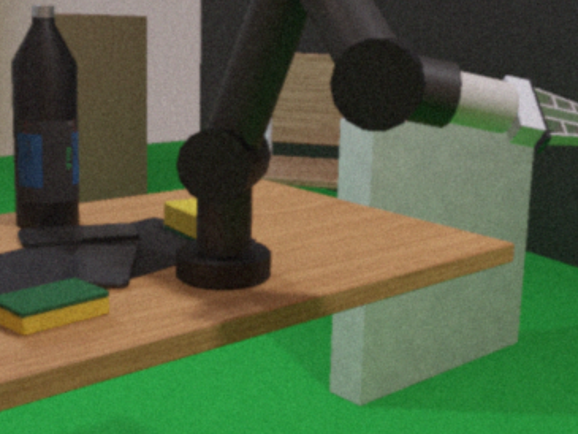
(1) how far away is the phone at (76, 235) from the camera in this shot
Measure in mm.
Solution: about 1225mm
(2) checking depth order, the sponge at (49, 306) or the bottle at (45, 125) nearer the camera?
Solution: the sponge
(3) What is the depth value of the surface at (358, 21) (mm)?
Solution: about 863mm
